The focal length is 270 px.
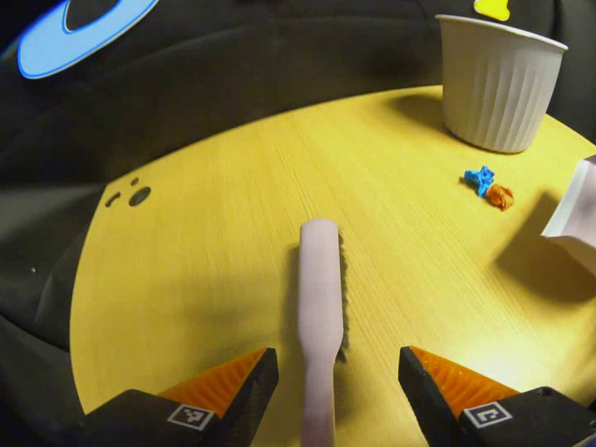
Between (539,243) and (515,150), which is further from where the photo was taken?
(515,150)

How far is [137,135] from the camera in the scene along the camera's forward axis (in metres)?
0.41

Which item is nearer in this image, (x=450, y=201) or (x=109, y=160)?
(x=450, y=201)

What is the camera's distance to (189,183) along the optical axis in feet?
1.37

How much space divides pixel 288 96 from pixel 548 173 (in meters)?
0.50

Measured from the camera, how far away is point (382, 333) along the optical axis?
0.21 m

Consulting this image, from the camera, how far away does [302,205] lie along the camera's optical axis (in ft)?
1.10

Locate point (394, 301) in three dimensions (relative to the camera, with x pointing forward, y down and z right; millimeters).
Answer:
(232, 84, 91)

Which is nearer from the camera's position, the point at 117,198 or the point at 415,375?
the point at 415,375

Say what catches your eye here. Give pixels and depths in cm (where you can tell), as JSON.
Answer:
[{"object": "white ribbed bin", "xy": [499, 83], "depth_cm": 24.1}, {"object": "yellow wooden table", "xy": [190, 262], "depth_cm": 31.1}, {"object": "pale pink broom", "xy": [319, 303]}]

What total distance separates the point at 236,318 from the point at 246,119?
41.1 cm

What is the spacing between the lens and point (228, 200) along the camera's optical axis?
36.9cm

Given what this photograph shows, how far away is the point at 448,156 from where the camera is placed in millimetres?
350

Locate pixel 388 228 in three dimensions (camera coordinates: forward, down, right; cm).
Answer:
(28.8, 0.5, 10.2)

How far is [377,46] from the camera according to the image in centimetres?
38.9

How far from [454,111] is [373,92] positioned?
20.5cm

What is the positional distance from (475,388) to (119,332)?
371 millimetres

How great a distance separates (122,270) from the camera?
1.065 feet
